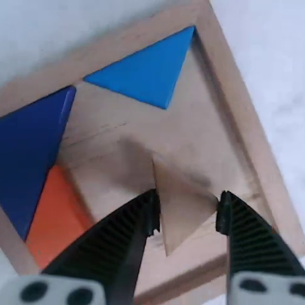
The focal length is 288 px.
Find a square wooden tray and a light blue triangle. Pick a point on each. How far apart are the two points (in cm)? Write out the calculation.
Square wooden tray: at (253, 140), depth ≈ 14.3 cm
Light blue triangle: at (148, 70), depth ≈ 12.8 cm
Offset in the image plane ≈ 5.9 cm
Depth offset = 14.3 - 12.8 = 1.5 cm
Straight-line distance = √(offset in the image plane² + depth offset²) = √(5.9² + 1.5²) = 6.1 cm
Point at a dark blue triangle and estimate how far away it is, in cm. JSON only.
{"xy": [17, 153], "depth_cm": 12.4}
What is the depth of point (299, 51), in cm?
15.0
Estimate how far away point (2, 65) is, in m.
0.126
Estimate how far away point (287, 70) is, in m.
0.151
